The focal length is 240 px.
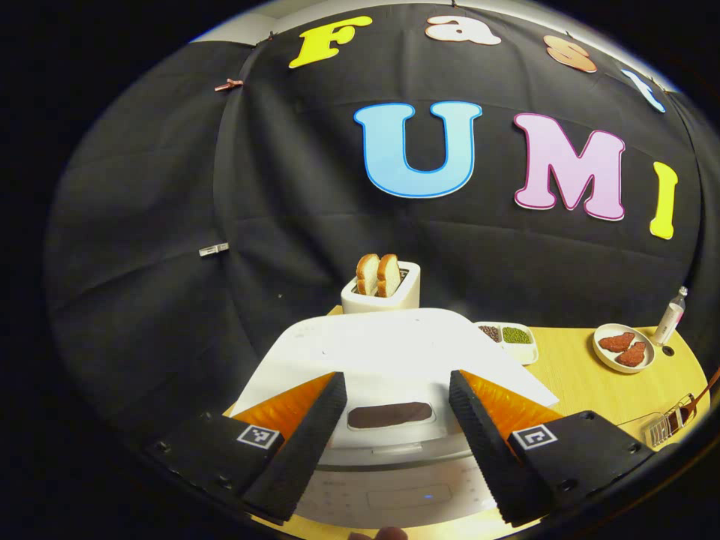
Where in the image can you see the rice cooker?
(394, 352)

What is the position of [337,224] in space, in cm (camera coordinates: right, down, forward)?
(-6.6, -14.4, 66.1)

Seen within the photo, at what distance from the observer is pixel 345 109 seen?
52.7cm

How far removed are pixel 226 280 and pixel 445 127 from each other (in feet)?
2.783

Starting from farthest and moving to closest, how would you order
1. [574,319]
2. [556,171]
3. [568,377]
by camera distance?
[574,319] > [556,171] > [568,377]

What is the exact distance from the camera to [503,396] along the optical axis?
9.6cm

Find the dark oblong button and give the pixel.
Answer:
(390,415)

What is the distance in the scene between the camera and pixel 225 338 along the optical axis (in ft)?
2.431

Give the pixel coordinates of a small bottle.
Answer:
(670, 307)

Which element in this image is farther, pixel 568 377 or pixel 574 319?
pixel 574 319

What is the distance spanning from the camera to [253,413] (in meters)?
0.092

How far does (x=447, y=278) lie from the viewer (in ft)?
1.991

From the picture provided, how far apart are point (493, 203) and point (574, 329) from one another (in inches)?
17.77

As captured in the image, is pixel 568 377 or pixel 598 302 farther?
pixel 598 302

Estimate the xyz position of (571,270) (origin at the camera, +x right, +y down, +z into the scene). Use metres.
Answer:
(0.547, -0.003, 0.448)

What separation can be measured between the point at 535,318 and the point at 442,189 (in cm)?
49.2

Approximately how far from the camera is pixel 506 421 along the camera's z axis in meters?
0.072

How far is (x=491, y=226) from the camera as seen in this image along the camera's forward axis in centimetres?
51.6

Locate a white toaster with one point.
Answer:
(398, 299)

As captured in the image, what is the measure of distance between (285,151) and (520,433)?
79.6 centimetres

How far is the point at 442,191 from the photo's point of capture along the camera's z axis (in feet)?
1.740
